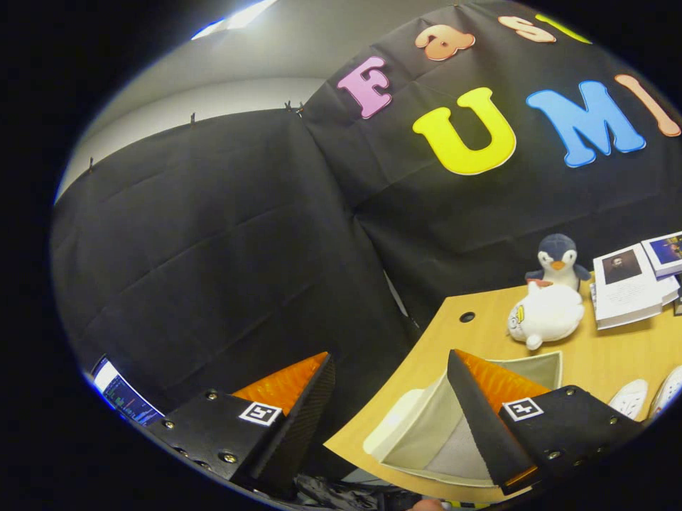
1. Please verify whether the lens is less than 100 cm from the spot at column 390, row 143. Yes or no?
yes
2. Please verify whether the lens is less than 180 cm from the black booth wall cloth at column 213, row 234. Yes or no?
yes
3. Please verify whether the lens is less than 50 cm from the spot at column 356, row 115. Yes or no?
no
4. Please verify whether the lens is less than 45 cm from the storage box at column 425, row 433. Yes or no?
yes
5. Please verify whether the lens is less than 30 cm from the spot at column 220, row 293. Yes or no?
no
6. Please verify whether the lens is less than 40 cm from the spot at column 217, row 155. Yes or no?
no
